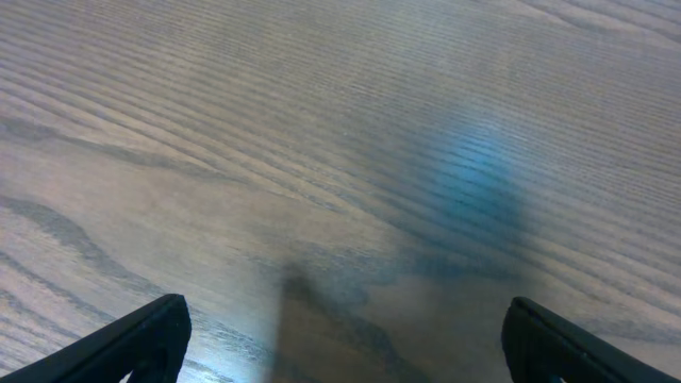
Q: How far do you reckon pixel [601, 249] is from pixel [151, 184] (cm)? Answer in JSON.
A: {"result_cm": 23}
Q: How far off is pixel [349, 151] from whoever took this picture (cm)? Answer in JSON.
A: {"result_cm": 19}
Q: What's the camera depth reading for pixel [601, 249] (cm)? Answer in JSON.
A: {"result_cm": 17}
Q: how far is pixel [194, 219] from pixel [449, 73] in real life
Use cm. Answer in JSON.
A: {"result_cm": 17}
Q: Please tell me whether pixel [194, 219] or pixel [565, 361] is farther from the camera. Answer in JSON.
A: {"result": "pixel [194, 219]"}
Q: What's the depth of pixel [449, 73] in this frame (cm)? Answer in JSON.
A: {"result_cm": 21}
